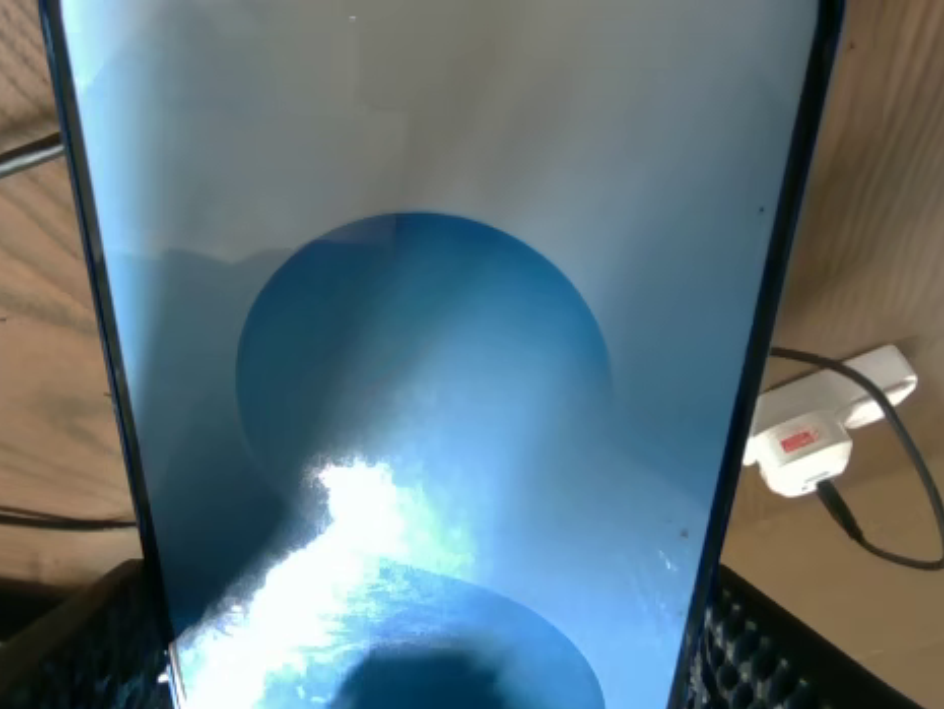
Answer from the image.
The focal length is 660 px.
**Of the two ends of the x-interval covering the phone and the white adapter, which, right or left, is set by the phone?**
Left.

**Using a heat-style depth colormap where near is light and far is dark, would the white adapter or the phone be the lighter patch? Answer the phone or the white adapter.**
The phone.

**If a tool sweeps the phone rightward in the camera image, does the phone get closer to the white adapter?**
Yes.

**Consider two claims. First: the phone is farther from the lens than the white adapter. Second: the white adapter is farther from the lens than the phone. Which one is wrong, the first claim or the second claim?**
The first claim.

